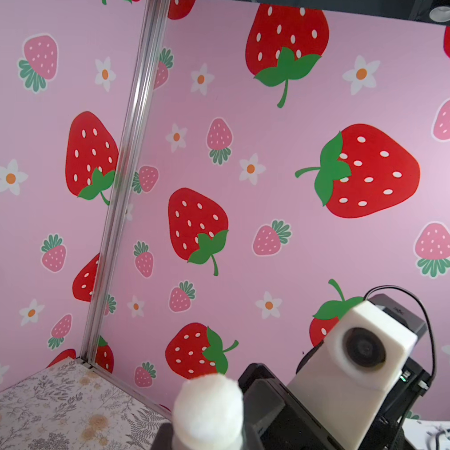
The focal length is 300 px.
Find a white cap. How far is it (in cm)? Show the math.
Location: (197, 418)
Opposite edges: (173, 429), (242, 428)
Span in the image = sqrt((242 - 173)^2 + (429 - 428)^2) = 69 px
Actual span: about 1.5 cm
Distance from the camera = focal length * actual span / span in the image = 300 * 1.5 / 69 = 6.5 cm
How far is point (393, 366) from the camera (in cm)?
17.0
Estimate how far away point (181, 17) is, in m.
0.68
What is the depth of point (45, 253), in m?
0.68
